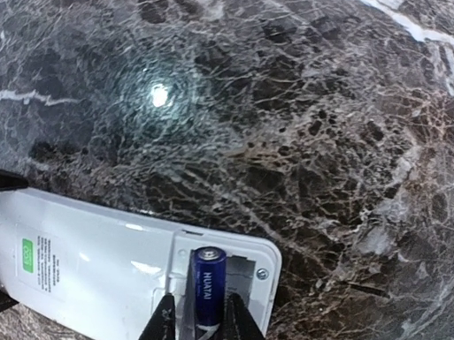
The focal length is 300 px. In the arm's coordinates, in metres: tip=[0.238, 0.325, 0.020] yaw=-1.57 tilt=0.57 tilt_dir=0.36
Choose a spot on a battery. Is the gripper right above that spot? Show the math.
Battery: pixel (207, 294)
Where the gripper would land: (201, 307)
Gap right in the image ≈ 0.004 m
Gap up in the image ≈ 0.009 m
Image right, in the arm's axes = (cos(yaw), sin(yaw)) = (cos(-1.57), sin(-1.57)) = (0.001, -1.000)
Image up, in the arm's axes = (-sin(yaw), cos(yaw)) = (1.000, 0.001)
Move = gap right · image right + gap up · image up = 0.004 · (0.001, -1.000) + 0.009 · (1.000, 0.001) = (0.009, -0.004) m
New position = tip + move = (0.238, 0.325) + (0.009, -0.004) = (0.247, 0.321) m
Distance to move = √(0.009² + (-0.004)²) = 0.010 m
Lined up (within 0.02 m)? 0.010 < 0.02, so yes
